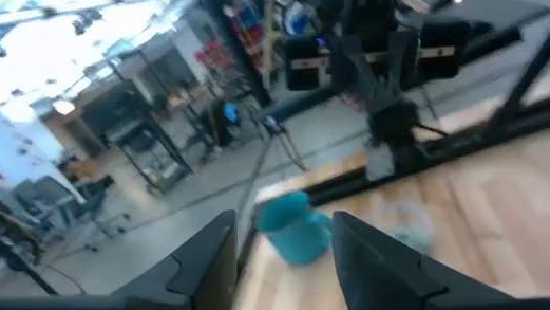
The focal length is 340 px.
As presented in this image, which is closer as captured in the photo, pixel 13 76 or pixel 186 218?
pixel 186 218

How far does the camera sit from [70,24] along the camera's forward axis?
3.77m

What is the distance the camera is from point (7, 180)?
3560 millimetres

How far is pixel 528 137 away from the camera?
0.58 metres

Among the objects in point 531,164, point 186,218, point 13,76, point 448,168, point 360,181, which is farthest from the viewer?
point 13,76

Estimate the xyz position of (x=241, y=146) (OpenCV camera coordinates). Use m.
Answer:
(-0.431, -0.103, 4.300)

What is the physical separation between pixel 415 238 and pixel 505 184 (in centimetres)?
15.9

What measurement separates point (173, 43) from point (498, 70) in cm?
337.3

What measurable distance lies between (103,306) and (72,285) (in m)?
3.91

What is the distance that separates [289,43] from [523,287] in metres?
0.37

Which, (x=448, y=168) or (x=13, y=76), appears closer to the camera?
(x=448, y=168)

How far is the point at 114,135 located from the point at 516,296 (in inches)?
165.45

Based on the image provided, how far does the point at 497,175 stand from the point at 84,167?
4.72 m

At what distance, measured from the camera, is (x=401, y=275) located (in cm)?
6.7

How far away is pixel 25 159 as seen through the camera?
3746 millimetres

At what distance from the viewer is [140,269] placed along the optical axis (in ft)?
9.43

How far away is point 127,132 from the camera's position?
3.96m

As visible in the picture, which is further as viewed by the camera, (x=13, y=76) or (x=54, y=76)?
(x=54, y=76)

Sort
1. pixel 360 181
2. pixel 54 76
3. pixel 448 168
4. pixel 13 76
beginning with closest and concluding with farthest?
pixel 448 168, pixel 360 181, pixel 13 76, pixel 54 76

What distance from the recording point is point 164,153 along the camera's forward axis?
4.16m

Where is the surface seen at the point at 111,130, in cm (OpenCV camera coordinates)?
(-201.6, -29.8, 409.3)

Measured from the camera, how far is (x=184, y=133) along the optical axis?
437.6 centimetres

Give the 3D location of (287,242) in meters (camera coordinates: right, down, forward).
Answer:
(0.021, 0.152, 0.590)
